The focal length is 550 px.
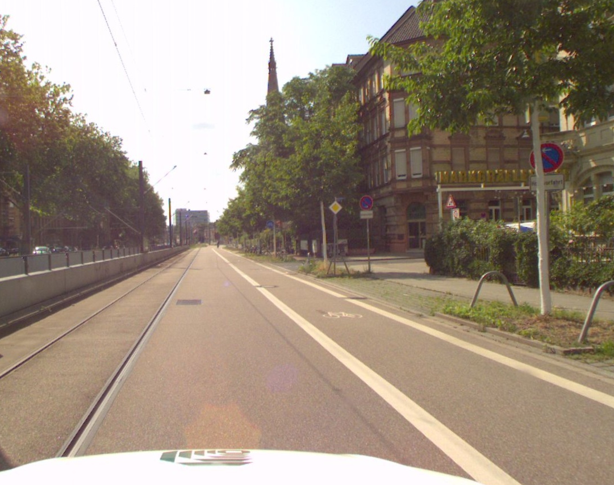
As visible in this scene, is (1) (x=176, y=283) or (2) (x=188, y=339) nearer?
(2) (x=188, y=339)

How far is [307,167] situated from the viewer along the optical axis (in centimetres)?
2432

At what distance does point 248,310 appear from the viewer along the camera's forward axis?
12.3m

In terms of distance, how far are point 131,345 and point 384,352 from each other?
142 inches

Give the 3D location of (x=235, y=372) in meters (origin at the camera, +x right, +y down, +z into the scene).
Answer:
(-0.86, 1.49, 6.33)

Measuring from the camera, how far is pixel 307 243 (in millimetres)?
47551

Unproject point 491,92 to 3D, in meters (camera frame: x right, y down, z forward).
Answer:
(2.68, -2.25, 9.12)

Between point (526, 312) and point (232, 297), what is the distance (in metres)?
7.52

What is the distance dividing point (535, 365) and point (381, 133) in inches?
1603

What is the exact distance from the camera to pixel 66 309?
12.3 metres

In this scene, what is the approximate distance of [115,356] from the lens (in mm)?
7018

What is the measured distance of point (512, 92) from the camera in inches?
349

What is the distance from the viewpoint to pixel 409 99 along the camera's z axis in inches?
392

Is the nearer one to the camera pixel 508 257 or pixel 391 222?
pixel 508 257

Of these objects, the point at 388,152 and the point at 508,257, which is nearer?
the point at 508,257

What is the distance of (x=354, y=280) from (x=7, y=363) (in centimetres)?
1514

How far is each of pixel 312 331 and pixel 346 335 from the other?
0.60m

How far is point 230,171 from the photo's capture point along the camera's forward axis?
5249 centimetres

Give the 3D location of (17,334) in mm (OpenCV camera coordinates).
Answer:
(-5032, 1589, 8823)

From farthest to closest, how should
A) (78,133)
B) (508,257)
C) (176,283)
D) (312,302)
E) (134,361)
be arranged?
(78,133)
(176,283)
(508,257)
(312,302)
(134,361)

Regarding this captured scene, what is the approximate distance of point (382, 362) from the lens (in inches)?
281

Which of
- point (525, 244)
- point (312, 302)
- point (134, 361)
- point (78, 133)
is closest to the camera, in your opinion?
point (134, 361)

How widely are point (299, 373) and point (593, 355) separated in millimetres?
3683
